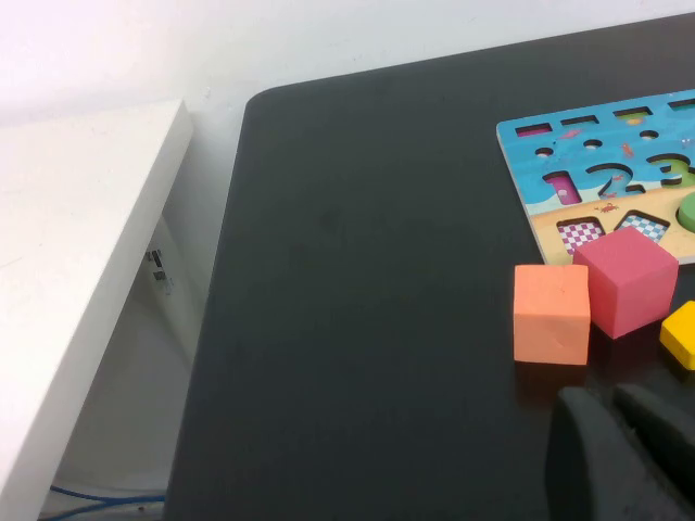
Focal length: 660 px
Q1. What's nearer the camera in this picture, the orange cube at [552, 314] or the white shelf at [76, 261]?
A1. the orange cube

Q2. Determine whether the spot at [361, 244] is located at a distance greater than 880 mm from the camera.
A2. no

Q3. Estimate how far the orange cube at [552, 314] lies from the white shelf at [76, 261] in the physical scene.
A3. roughly 305 mm

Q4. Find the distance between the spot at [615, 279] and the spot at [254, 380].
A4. roughly 184 mm

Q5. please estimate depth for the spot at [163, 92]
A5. roughly 624 mm

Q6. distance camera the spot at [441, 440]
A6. roughly 298 mm

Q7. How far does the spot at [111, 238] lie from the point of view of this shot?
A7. roughly 454 mm

